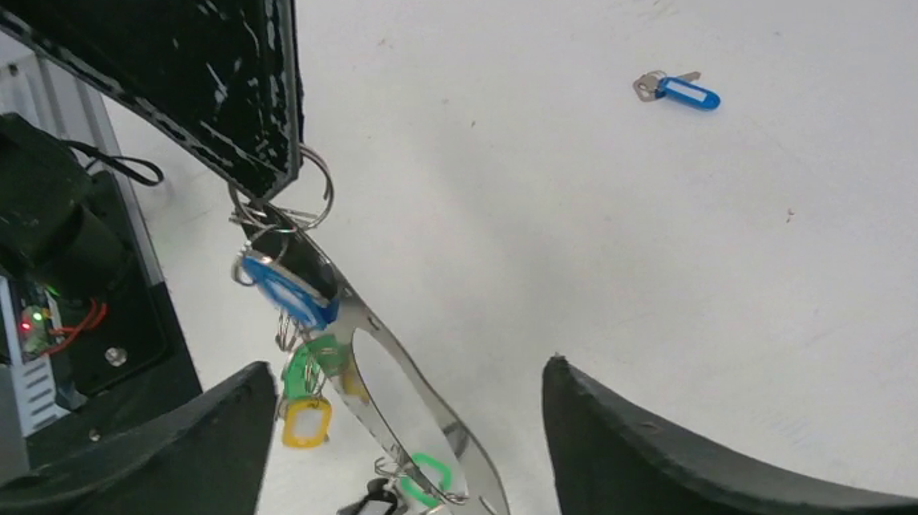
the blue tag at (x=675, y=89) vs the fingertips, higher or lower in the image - higher
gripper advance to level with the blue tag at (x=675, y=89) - 0.328 m
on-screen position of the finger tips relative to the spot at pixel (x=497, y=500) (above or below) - above
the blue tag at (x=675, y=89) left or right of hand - right
